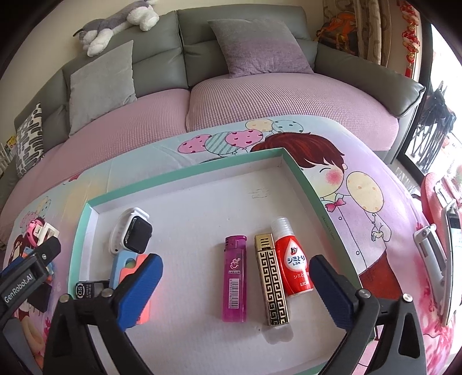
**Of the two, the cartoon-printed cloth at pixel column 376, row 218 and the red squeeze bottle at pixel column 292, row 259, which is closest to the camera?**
The red squeeze bottle is closest.

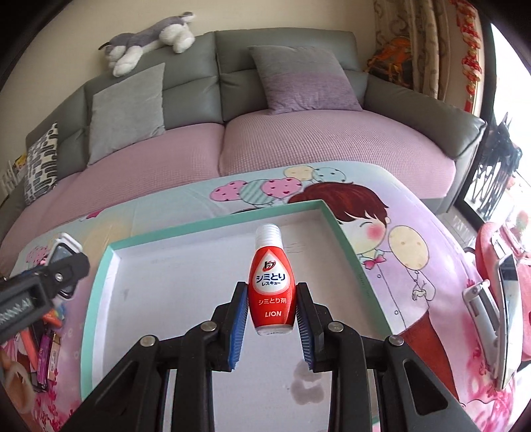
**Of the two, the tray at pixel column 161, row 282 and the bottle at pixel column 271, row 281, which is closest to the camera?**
The bottle is closest.

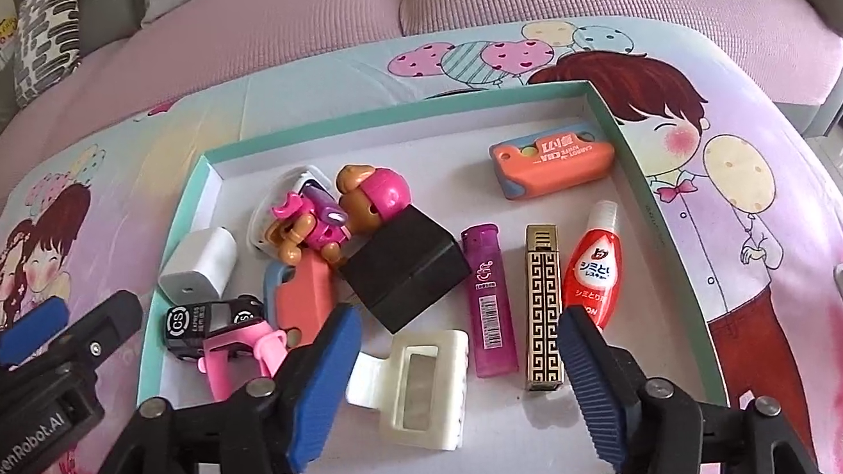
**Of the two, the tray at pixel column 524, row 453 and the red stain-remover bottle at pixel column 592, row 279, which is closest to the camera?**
The tray is closest.

